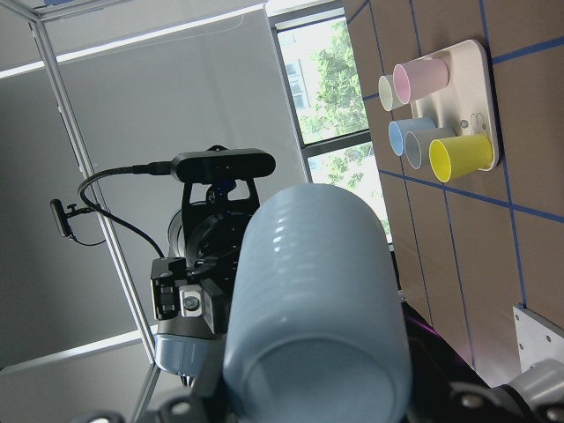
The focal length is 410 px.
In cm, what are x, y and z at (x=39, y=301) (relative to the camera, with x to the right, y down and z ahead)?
(-138.9, 52.0, 227.4)

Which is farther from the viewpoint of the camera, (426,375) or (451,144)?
(451,144)

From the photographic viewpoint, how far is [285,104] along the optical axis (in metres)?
2.049

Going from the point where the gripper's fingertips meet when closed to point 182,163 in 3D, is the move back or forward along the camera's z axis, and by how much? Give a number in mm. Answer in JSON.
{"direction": "forward", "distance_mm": 159}

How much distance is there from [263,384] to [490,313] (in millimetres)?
888

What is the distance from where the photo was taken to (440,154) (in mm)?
736

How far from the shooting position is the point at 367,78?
4.040 ft

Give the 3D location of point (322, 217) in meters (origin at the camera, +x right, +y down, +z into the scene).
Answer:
(0.012, 0.003, 0.144)

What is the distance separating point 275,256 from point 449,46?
745 millimetres

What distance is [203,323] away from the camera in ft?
1.420

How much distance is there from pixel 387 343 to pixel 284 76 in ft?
6.694

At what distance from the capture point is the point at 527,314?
0.719m

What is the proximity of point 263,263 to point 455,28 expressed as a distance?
28.71 inches

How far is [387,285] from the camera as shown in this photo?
12.6cm

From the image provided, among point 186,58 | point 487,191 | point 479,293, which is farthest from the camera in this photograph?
point 186,58

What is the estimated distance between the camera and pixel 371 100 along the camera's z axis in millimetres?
1262

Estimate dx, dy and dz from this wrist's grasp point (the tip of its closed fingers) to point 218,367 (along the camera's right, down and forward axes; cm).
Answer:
(-3.3, -0.9, -2.8)

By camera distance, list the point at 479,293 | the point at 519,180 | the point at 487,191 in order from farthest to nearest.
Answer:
the point at 479,293, the point at 487,191, the point at 519,180

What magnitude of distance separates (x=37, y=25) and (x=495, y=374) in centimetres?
154.3

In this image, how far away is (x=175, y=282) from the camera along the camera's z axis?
25.4cm

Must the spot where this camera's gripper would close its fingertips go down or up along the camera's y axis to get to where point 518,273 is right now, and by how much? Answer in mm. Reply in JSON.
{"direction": "down", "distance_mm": 54}

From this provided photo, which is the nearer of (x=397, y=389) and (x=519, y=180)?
(x=397, y=389)

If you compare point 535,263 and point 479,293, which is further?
point 479,293

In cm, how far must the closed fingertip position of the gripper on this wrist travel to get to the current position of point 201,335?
30.1

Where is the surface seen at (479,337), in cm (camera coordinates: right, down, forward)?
(45.0, 29.9, 94.9)

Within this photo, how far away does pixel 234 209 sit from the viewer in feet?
1.131

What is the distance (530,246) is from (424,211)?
426mm
